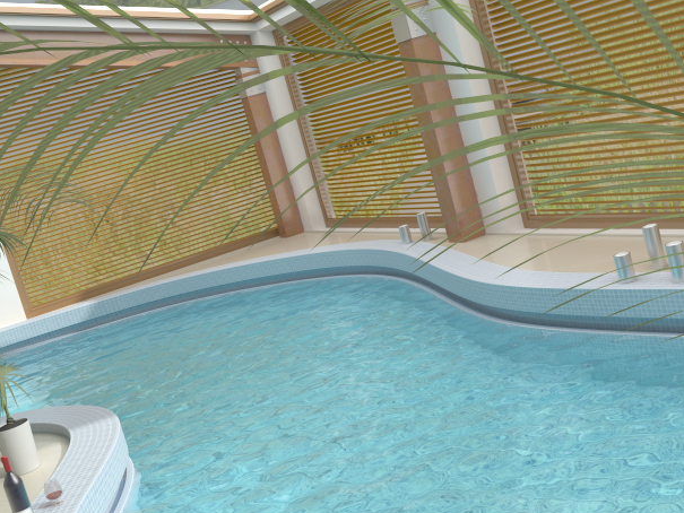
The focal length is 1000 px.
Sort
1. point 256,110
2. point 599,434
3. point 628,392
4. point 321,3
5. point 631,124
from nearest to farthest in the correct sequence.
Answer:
point 631,124 < point 599,434 < point 628,392 < point 321,3 < point 256,110

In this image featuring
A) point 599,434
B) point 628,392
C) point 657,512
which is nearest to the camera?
point 657,512

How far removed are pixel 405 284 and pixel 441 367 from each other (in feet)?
11.1

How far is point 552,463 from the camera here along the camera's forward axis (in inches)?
204

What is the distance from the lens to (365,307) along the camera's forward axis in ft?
33.1

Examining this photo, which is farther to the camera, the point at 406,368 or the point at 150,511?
the point at 406,368

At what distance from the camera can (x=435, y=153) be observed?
419 inches

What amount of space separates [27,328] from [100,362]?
8.69 ft

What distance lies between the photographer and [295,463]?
617 centimetres

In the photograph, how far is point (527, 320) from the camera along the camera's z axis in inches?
314

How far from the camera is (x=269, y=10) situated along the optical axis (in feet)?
45.2

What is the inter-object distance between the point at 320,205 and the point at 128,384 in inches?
242

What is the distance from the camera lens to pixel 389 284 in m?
10.9

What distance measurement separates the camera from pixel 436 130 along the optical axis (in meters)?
10.5

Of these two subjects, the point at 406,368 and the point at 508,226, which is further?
the point at 508,226

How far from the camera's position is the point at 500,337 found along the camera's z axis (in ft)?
25.4

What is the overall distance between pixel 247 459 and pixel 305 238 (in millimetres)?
8172

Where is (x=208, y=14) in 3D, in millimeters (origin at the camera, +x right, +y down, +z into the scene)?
(-1885, -3421, 14126)

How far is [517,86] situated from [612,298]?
3969 mm

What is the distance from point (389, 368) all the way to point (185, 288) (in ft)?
20.4

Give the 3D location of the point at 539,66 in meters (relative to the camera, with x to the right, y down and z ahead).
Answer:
(1.93, -1.86, 9.95)

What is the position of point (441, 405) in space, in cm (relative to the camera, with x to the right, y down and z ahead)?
(65, 97, 655)

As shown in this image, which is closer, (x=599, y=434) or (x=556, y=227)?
(x=599, y=434)
